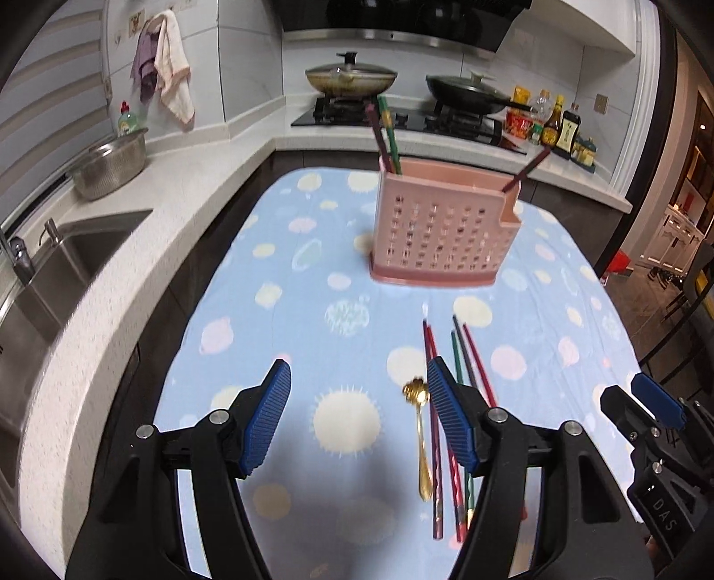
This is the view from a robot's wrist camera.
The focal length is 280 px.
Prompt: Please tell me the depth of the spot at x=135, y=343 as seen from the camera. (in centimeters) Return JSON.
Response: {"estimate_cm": 23.9}

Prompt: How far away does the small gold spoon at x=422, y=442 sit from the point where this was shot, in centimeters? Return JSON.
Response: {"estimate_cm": 22.0}

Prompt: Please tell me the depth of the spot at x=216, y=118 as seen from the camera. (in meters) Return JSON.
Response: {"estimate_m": 0.587}

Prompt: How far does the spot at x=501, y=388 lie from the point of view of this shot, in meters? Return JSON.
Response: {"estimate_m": 0.256}

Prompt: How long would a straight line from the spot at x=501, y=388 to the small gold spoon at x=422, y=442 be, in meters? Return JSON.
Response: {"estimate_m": 0.109}

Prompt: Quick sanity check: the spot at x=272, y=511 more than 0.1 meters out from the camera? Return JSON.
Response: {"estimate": true}

